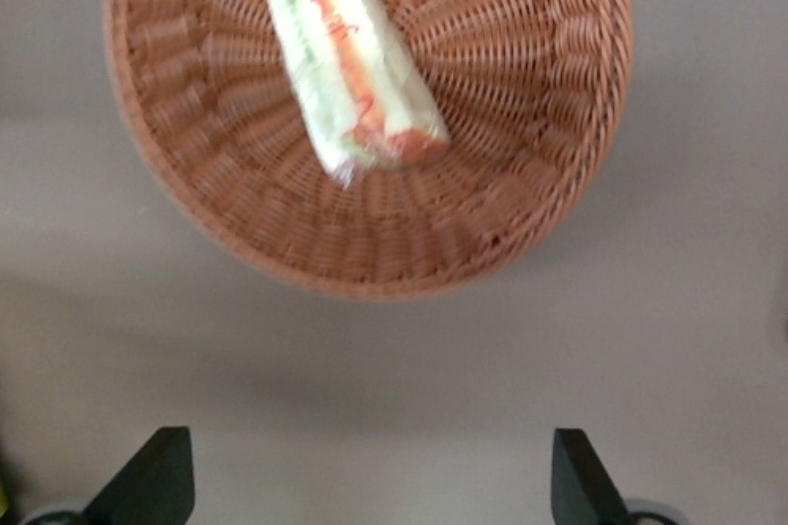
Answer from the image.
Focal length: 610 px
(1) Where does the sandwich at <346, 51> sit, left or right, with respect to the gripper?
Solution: Left.
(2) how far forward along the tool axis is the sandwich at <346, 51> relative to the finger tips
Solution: 154 mm.
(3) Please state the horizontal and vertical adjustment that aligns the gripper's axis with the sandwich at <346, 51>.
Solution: 24 mm left and 120 mm up.
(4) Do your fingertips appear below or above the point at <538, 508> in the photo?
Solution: Above.
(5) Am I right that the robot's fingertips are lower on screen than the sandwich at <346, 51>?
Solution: Yes.
